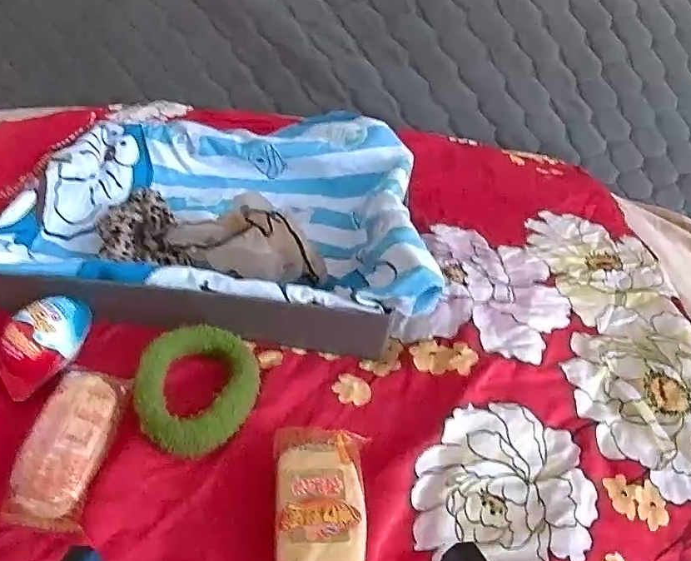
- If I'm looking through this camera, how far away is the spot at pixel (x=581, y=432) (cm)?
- 27.7 cm or so.
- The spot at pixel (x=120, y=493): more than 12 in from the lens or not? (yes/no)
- No
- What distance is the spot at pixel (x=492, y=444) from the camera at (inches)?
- That's 10.2 in.
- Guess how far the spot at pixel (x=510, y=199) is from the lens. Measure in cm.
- 49.1 cm.
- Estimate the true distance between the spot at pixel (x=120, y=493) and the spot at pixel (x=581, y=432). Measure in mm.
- I get 263 mm.
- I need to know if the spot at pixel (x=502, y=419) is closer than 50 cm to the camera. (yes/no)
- Yes
